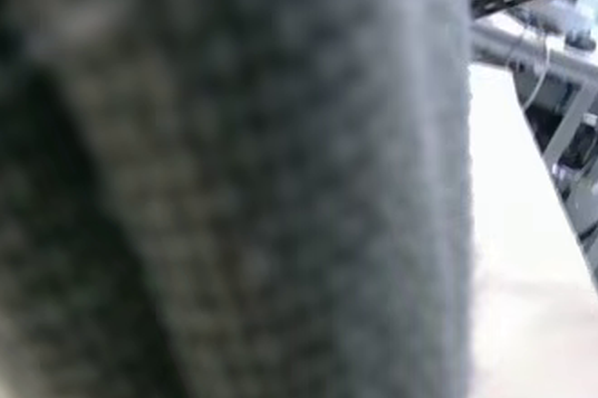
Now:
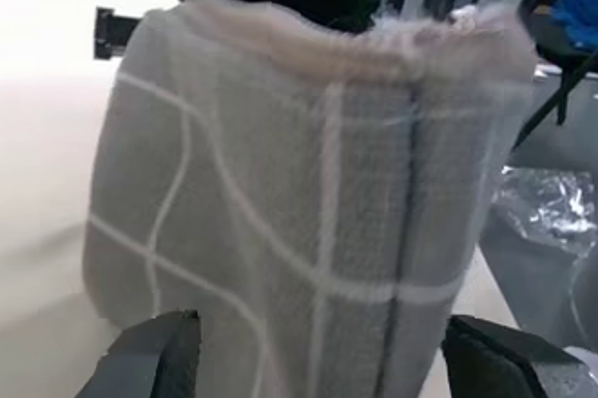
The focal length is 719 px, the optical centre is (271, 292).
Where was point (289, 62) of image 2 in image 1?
moved
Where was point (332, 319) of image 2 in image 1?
moved
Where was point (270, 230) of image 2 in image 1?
moved
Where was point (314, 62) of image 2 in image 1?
moved
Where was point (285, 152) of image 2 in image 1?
moved
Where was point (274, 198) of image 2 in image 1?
moved
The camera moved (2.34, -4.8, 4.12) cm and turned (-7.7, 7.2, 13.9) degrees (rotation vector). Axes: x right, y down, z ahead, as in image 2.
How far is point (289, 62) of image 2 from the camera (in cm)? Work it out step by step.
Match in image 1: it moved, so can't triangulate
Estimated depth: about 7.3 cm
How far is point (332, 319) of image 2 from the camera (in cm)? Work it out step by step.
Match in image 1: it moved, so can't triangulate
Estimated depth: about 7.5 cm
